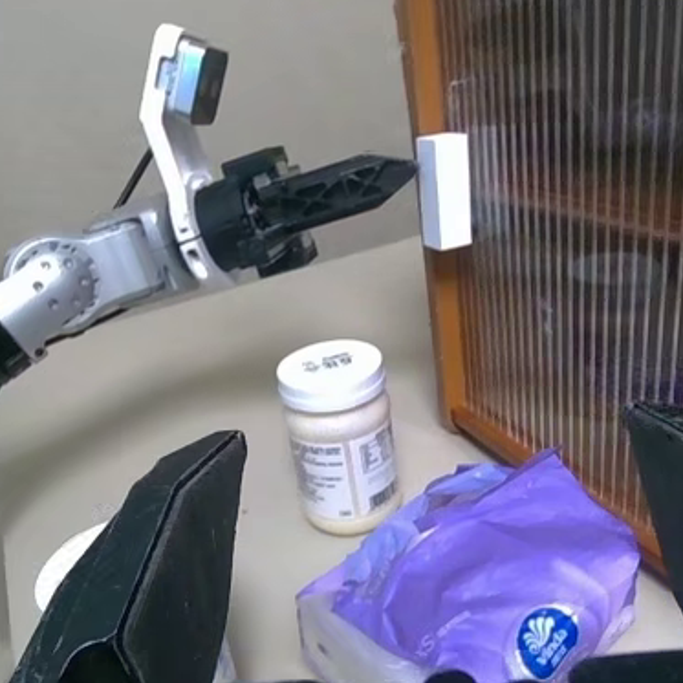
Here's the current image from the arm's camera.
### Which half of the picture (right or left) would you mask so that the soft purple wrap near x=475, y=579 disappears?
right

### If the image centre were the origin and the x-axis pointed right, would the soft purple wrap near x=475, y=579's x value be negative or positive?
positive

